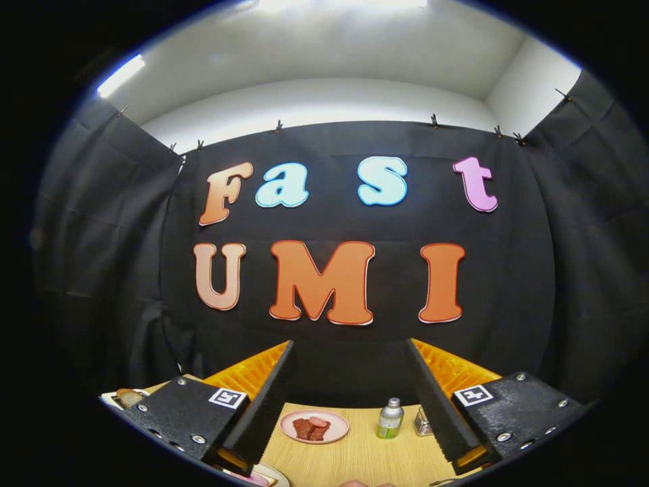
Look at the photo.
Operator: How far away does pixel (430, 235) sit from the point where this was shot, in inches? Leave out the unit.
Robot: 25.7
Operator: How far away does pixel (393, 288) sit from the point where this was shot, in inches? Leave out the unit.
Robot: 25.0
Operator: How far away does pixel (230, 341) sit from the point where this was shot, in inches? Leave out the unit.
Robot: 30.7
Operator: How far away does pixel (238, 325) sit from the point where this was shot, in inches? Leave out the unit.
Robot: 30.6
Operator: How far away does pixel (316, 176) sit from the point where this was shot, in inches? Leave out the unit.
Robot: 32.6
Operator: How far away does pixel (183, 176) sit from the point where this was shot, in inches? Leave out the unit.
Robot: 41.8
